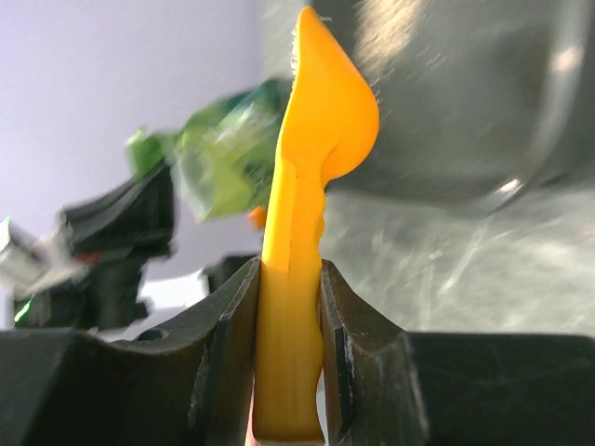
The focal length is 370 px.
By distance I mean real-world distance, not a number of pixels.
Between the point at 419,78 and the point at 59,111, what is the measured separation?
0.71 m

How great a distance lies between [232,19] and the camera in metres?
0.76

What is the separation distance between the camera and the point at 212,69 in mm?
773

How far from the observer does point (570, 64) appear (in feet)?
0.59

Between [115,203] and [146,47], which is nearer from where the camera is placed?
[115,203]

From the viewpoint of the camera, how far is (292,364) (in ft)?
0.36

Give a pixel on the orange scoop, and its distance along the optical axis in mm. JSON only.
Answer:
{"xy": [325, 111], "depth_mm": 162}

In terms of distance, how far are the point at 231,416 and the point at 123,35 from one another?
0.81 m

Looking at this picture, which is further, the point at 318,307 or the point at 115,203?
the point at 115,203

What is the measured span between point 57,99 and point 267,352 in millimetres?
792

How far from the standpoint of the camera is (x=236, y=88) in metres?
0.80

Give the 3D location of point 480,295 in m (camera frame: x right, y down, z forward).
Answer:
(0.121, 0.052, 0.251)

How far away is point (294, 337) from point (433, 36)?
0.25 meters

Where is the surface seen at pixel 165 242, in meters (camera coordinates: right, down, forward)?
(-0.145, 0.023, 0.381)

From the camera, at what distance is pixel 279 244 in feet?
0.43

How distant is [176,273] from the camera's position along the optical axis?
0.87 meters

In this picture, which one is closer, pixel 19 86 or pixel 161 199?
pixel 161 199

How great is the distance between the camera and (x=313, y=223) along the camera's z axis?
13.8cm
